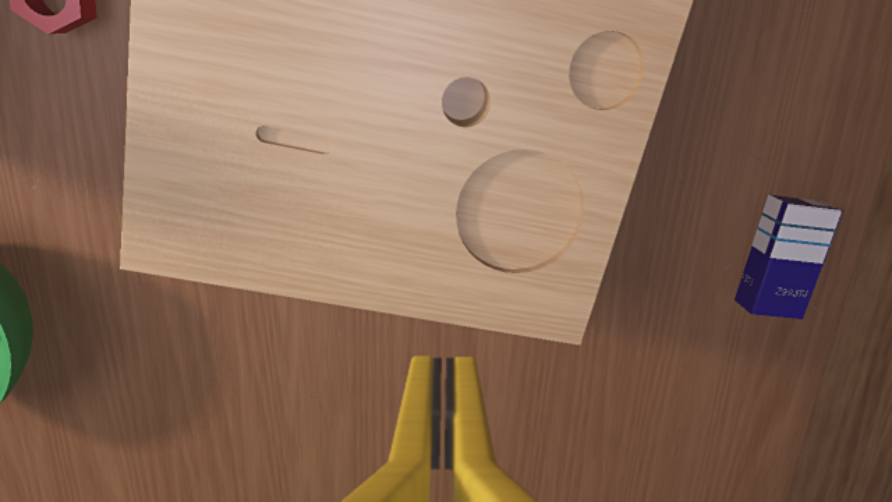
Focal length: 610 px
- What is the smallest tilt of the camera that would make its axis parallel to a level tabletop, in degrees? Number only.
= 69
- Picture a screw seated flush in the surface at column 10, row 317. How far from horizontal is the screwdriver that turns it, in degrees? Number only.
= 5
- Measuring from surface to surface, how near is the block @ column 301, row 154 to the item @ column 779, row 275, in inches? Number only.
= 4
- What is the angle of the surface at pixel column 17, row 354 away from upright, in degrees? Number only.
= 3
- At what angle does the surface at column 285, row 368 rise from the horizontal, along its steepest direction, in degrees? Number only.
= 0
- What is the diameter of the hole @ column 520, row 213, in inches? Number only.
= 2
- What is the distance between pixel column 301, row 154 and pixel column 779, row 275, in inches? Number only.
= 9
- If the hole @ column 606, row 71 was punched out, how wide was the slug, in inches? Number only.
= 1
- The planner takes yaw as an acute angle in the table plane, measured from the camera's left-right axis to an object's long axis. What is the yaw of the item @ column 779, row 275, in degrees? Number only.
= 82
